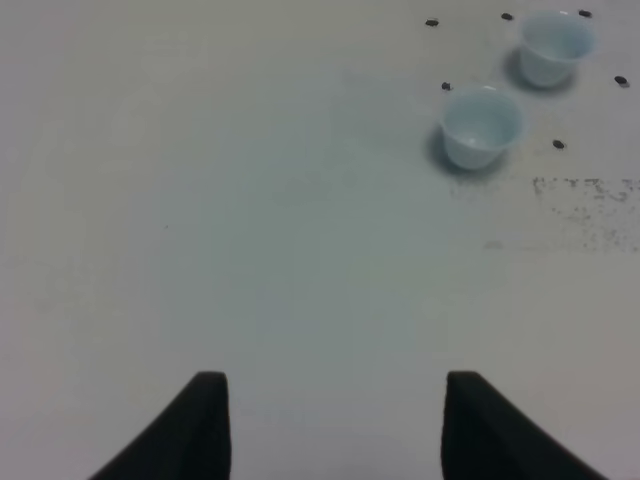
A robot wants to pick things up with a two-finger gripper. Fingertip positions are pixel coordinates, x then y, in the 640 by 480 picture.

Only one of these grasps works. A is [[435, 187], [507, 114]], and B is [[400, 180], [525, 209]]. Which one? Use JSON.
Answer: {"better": "A", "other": "slips"}

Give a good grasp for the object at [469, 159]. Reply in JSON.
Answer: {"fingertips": [[417, 132], [530, 165]]}

